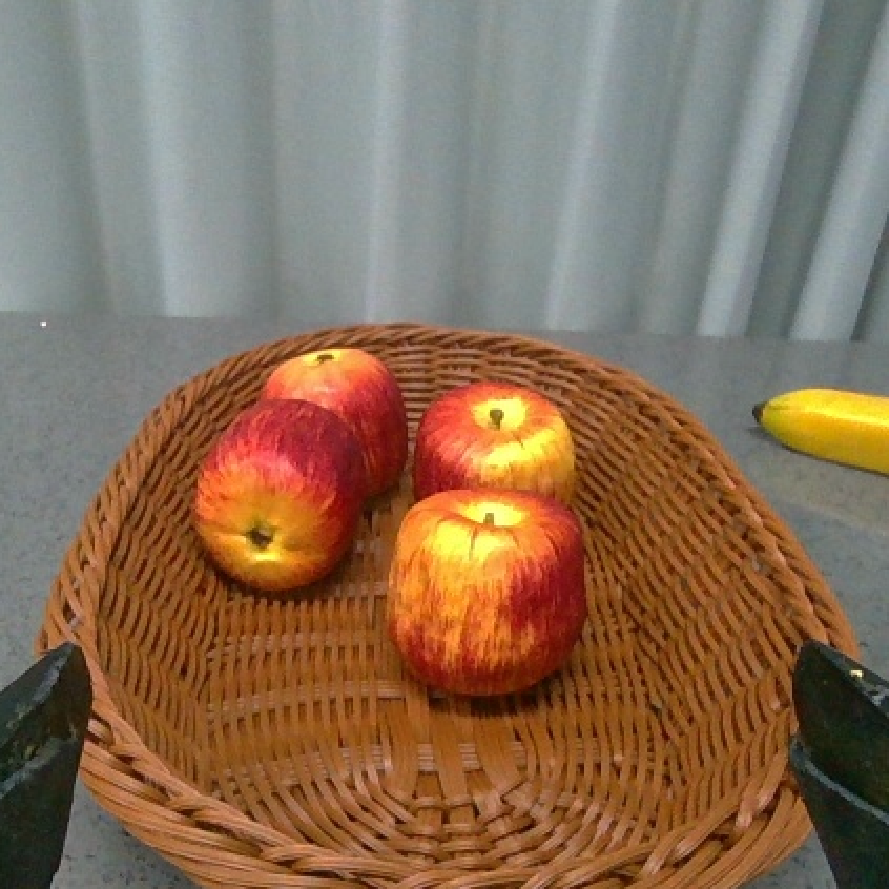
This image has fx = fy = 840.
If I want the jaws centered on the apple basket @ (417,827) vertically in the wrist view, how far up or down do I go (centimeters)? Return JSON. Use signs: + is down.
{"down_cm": 14.1}
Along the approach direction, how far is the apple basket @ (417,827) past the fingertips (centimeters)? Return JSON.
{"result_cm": 8.4}
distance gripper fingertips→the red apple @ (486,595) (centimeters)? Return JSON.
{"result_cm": 15.9}
